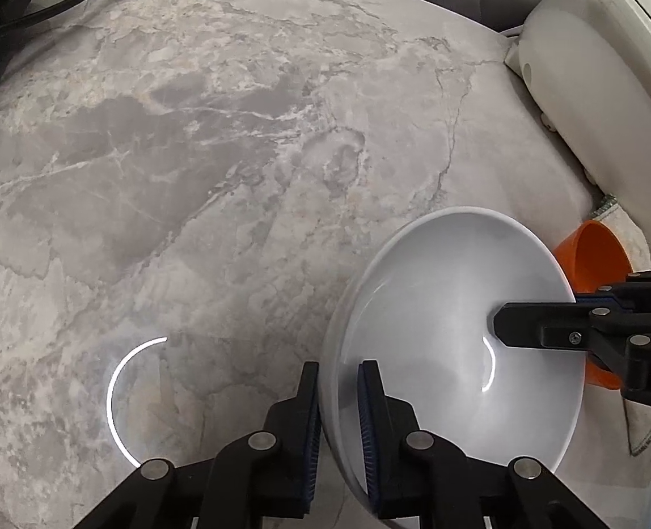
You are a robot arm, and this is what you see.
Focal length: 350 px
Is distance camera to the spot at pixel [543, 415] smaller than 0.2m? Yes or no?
yes
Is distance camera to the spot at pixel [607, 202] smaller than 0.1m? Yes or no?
no
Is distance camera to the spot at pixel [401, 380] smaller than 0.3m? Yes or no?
yes
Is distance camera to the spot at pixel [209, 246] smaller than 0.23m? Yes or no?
yes
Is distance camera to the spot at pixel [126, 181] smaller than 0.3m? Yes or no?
yes
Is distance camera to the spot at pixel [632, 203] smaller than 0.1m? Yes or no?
no
